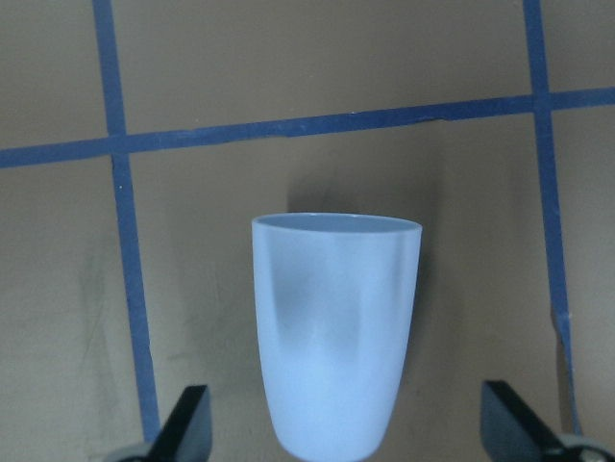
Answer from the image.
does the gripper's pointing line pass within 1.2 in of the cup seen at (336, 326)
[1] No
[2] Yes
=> 2
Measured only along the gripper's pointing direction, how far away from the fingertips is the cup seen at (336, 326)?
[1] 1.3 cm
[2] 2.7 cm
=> 2
